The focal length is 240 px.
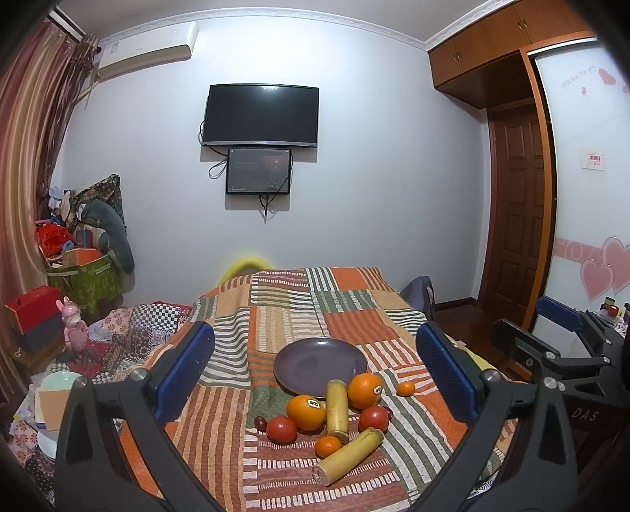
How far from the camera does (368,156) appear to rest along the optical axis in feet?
5.14

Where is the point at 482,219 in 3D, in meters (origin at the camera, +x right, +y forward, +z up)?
(1.628, 1.938, 0.341)

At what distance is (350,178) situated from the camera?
1569 millimetres

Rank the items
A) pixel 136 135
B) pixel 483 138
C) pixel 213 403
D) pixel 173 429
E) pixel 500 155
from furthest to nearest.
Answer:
pixel 483 138, pixel 500 155, pixel 136 135, pixel 213 403, pixel 173 429

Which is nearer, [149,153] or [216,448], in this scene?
[216,448]

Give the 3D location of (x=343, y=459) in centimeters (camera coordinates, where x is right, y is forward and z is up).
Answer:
(3.4, 21.9, -25.5)

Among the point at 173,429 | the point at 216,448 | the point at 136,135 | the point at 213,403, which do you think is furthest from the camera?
the point at 136,135

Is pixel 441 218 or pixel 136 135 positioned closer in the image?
pixel 136 135

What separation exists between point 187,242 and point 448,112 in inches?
91.96

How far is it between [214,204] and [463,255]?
2.11 m

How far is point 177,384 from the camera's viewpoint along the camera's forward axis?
0.219 ft

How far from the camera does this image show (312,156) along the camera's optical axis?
1.48m

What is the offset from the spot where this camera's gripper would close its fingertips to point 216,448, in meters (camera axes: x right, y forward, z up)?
(-0.142, 0.111, -0.243)

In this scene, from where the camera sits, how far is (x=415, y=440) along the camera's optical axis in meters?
0.25

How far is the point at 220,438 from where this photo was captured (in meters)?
0.26

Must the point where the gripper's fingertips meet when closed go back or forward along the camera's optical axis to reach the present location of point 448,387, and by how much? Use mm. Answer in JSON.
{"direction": "back", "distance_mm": 56}

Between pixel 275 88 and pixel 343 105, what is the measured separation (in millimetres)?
490

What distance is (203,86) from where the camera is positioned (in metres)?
1.21

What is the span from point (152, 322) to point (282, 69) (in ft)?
5.53

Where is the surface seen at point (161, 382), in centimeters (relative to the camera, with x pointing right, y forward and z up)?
(-5.2, 6.0, -4.3)

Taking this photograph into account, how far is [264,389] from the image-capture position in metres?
0.39

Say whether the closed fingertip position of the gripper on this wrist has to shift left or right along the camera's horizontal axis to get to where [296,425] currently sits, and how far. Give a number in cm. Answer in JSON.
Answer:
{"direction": "left", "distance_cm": 2.9}

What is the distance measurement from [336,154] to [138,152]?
4.486ft

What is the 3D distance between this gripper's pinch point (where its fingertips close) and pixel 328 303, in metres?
0.64

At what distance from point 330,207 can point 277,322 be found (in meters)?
1.09

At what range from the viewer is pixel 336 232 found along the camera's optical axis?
64.14 inches

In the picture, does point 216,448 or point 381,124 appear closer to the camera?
point 216,448
